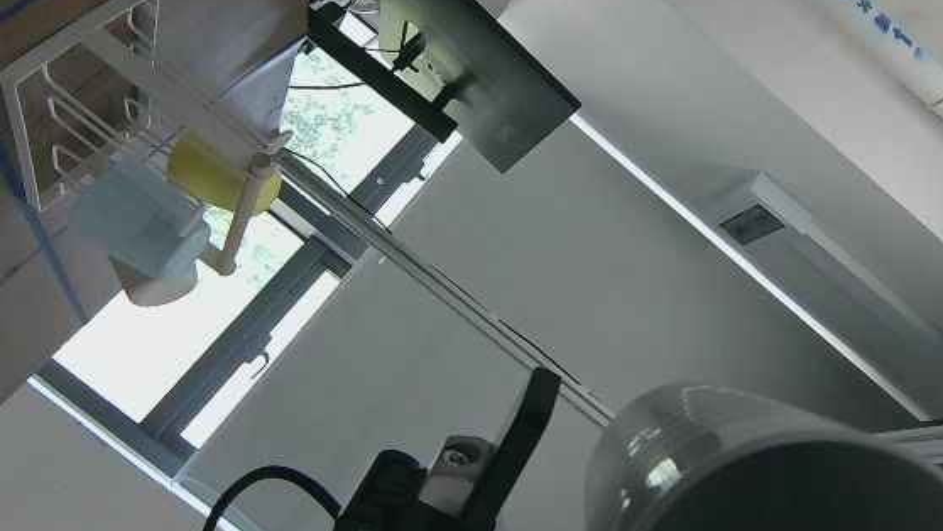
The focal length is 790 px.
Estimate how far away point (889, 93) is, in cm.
250.0
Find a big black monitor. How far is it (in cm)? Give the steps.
Pixel: (460, 71)
Endpoints: (381, 6), (528, 150)
Size in pixels = √((528 - 381)² + (150 - 6)²) = 206 px
Actual size ≈ 31.2 cm
Distance from the camera = focal length × actual size / size in pixels = 790 × 31.2 / 206 = 119.7 cm
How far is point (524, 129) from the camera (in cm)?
116.4
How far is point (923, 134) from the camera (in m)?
2.498
